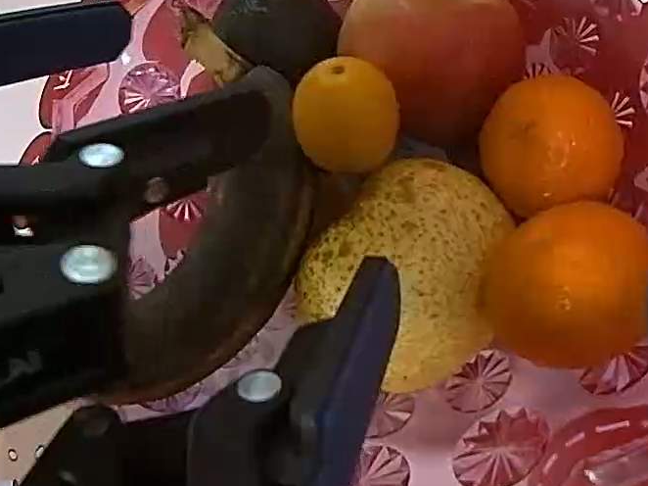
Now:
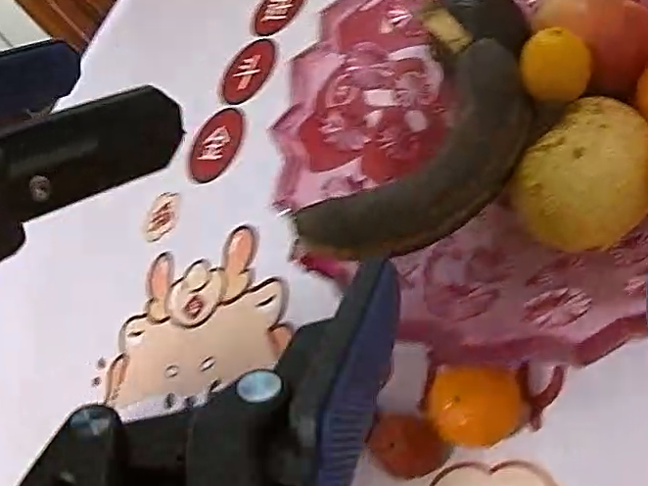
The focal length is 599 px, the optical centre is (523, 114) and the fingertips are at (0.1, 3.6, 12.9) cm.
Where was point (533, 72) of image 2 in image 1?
[309, 127]
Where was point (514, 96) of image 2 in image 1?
[286, 165]
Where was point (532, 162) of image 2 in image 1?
[311, 275]
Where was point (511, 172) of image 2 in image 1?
[286, 288]
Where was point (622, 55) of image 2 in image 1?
[459, 81]
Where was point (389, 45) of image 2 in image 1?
[174, 63]
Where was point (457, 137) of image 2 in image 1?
[208, 233]
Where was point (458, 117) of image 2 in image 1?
[213, 199]
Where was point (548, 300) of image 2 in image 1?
[363, 455]
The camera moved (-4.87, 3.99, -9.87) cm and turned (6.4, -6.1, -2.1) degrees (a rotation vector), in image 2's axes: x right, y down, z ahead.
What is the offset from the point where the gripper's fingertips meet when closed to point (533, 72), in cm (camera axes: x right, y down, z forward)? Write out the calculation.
Same point in image 1: (309, 127)
Lens distortion: small
Corrected for the turn = (309, 127) rotated by (-6.4, 6.1, 2.1) degrees = (376, 186)
Parallax in x = 376 - 533 = -157 px
Pixels from centre = 376 - 523 = -147 px
Depth = (focal length * move right - pixels from centre * move ahead) / parallax = (599 * (-4.87) - (-147) * (-9.87)) / (-157) = (-2917.13 - 1450.89) / (-157) = -4368.02 / (-157) = 27.8 cm
Right of the camera = (x - centre x) * depth / focal length = (533 - 523) * 27.8 / 599 = 0.5 cm
Down from the camera = (y - centre y) * depth / focal length = (72 - 114) * 27.8 / 599 = -1.9 cm
Offset = (right, down, depth) - fingertips = (0.5, -1.9, 27.8) - (0.1, 3.6, 12.9) = (0.4, -5.5, 14.9) cm
Would the fingertips close on that exact spot? no
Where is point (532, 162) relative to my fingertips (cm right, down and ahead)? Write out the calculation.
Same point in image 1: (311, 275)
Lens distortion: large, but it mostly cancels out here
Corrected for the turn = (311, 275) rotated by (-6.4, 6.1, 2.1) degrees = (367, 336)
Parallax in y = 336 - 162 = 174 px
Pixels from centre = 336 - 114 = 222 px
Depth = (focal length * move down - pixels from centre * move ahead) / parallax = (599 * 3.99 - 222 * (-9.87)) / 174 = (2390.01 - (-2191.14)) / 174 = 4581.15 / 174 = 26.3 cm
Right of the camera = (x - centre x) * depth / focal length = (532 - 523) * 26.3 / 599 = 0.4 cm
Down from the camera = (y - centre y) * depth / focal length = (162 - 114) * 26.3 / 599 = 2.1 cm
Offset = (right, down, depth) - fingertips = (0.4, 2.1, 26.3) - (0.1, 3.6, 12.9) = (0.3, -1.5, 13.4) cm
Would the fingertips close on that exact spot? no
